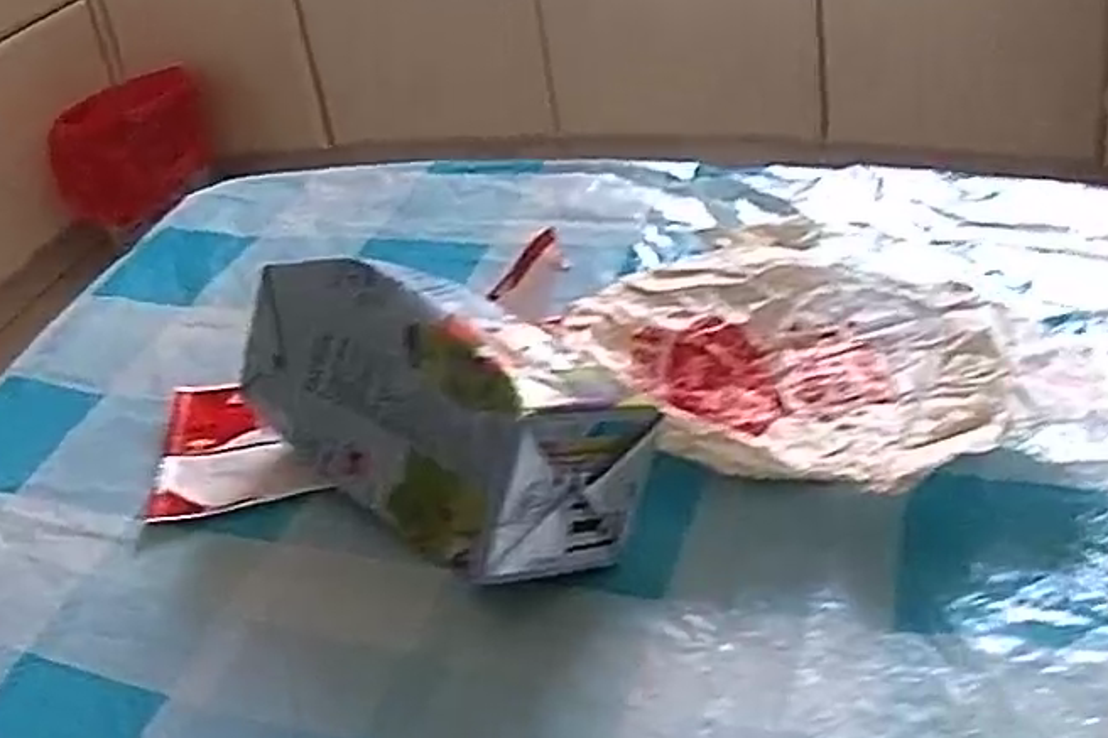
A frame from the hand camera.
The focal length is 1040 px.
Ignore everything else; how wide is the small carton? 6.4 cm
